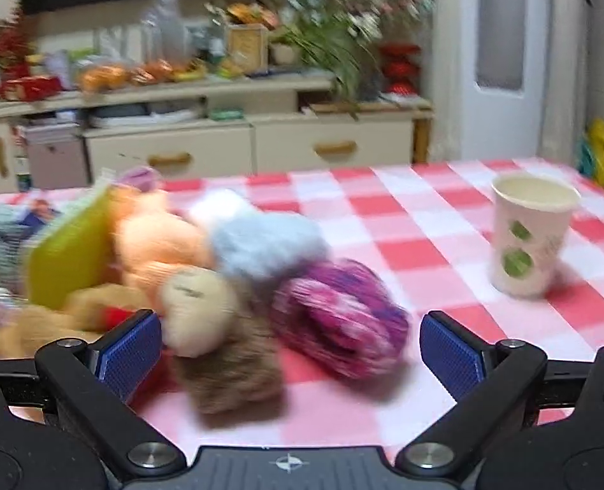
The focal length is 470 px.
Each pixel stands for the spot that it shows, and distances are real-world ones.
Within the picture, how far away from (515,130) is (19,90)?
5.362 feet

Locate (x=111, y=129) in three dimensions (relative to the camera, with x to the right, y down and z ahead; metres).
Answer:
(-0.603, -0.355, 1.368)

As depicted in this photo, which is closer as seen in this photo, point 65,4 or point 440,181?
point 440,181

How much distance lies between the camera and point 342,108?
1430 millimetres

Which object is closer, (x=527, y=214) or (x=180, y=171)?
(x=527, y=214)

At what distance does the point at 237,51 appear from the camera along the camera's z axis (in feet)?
4.79

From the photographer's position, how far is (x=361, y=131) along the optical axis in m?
1.45

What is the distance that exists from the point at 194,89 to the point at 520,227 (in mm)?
1254

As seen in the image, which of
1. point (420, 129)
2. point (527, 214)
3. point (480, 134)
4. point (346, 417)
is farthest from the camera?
point (420, 129)

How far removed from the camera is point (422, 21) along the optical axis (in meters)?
1.49

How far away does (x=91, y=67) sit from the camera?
1.41m

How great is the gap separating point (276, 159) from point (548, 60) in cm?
90.7

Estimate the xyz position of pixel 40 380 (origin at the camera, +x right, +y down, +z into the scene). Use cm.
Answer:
(-5.3, 2.9, 8.2)

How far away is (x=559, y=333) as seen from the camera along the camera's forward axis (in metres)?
0.33

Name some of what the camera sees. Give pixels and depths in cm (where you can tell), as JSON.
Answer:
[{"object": "brown plush", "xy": [218, 335]}, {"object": "orange plush", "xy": [158, 246]}, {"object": "pale blue puff", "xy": [266, 246]}, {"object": "paper cup", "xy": [531, 240], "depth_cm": 34.5}]

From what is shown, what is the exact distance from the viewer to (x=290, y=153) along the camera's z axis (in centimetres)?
145.2

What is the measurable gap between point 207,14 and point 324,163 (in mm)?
701

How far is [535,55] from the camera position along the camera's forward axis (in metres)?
1.19
